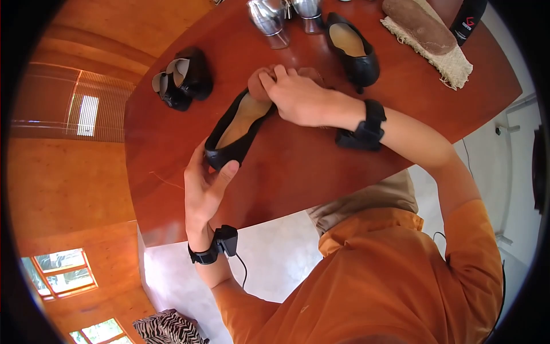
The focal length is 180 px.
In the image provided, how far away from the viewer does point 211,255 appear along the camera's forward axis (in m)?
0.260

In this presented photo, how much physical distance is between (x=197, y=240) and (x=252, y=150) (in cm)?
21.3

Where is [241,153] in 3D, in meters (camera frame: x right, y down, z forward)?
(-0.049, -0.023, 0.238)

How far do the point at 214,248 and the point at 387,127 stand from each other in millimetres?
315

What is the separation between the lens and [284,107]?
229 millimetres

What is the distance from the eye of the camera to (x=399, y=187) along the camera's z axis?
423 millimetres

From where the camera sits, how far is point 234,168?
0.223m

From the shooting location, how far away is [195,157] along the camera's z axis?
8.76 inches

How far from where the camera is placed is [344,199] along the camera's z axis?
47.9cm

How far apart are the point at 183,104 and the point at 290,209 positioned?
1.281ft

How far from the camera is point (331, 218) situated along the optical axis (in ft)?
1.561

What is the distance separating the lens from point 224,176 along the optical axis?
220mm

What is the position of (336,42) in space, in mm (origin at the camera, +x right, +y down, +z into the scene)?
(119, -255, 270)

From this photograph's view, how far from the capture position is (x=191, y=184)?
21.6cm

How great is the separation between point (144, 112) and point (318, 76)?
546mm

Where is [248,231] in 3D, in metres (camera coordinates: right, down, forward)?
(-0.200, 0.437, 1.202)

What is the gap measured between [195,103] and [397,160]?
0.481 m
